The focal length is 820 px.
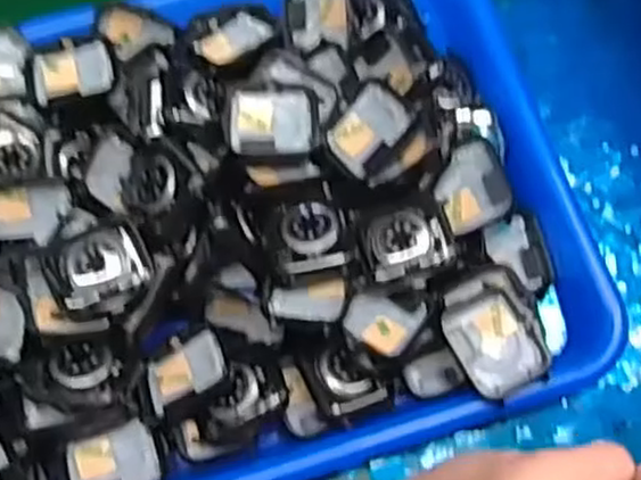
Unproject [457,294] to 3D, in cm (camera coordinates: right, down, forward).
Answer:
(6.1, 2.4, 36.5)

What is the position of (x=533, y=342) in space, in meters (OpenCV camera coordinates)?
(0.092, 0.044, 0.350)

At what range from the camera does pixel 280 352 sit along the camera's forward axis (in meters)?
0.367

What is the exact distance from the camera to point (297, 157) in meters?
0.383

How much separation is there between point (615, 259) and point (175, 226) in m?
0.208

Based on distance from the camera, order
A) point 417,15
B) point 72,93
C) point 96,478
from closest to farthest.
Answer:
1. point 96,478
2. point 72,93
3. point 417,15

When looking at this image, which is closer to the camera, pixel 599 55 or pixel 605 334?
pixel 605 334

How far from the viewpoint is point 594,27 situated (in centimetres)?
43.4

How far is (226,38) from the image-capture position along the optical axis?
1.337 ft

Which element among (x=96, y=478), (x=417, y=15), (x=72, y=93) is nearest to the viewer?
(x=96, y=478)

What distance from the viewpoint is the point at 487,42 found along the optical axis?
16.13 inches

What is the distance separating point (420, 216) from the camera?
14.00 inches

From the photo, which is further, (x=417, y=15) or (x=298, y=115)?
(x=417, y=15)

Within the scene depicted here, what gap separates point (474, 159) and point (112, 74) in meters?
0.176

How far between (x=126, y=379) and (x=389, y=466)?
121 millimetres

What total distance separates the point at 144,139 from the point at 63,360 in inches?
4.28

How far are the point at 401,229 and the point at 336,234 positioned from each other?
0.094ft

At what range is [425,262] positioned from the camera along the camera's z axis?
1.149 ft

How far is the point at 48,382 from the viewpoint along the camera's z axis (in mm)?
341

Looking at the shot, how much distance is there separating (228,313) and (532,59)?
0.206m

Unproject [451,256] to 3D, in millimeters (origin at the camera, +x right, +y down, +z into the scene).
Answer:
(57, 7, 353)

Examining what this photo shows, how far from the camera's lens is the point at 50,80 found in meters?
0.392
